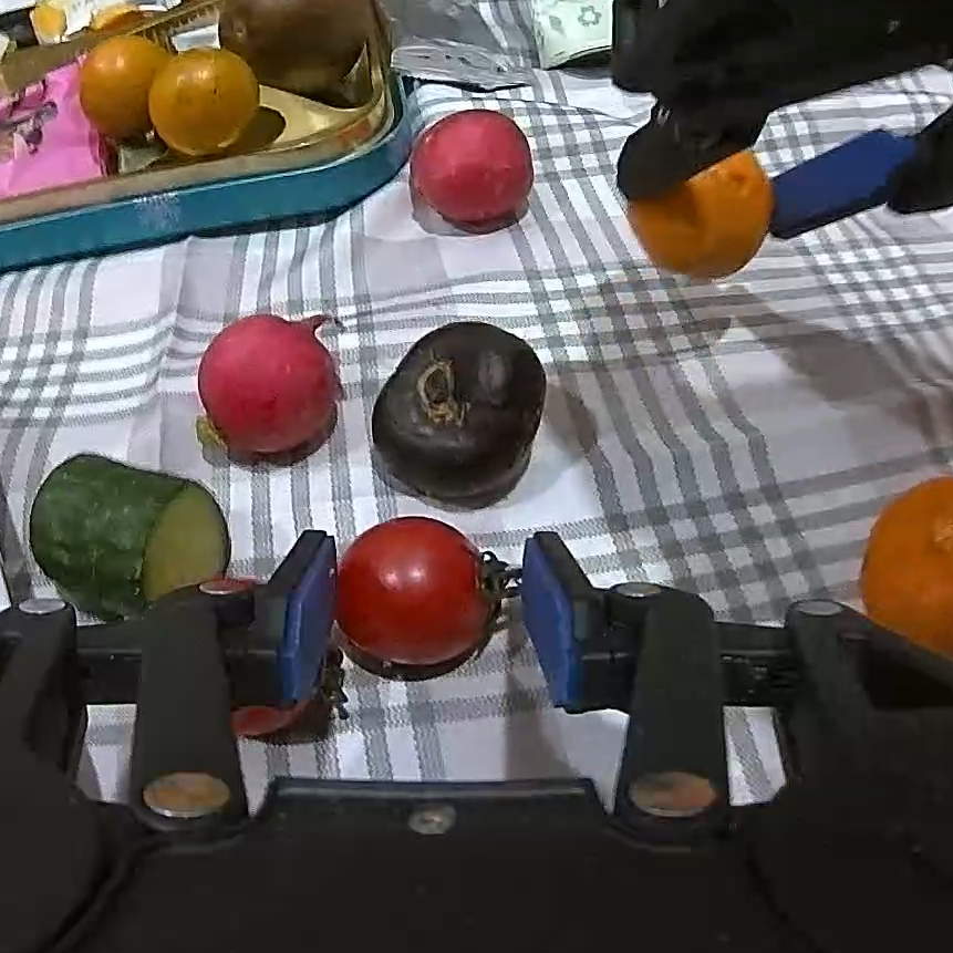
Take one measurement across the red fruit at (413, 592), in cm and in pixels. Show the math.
Physical size: about 3.0 cm
Endpoints: (413, 517), (413, 664)
Size in pixels = 664 - 517 = 147 px
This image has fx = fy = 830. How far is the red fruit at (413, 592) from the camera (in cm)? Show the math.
Depth = focal length * physical size / size in pixels = 830 * 3.0 / 147 = 16.9 cm
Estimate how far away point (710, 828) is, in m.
0.056
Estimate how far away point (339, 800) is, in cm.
6.1
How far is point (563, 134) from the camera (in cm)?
30.9
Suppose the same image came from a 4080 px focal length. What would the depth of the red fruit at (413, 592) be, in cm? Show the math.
Depth = focal length * physical size / size in pixels = 4080 * 3.0 / 147 = 83.3 cm
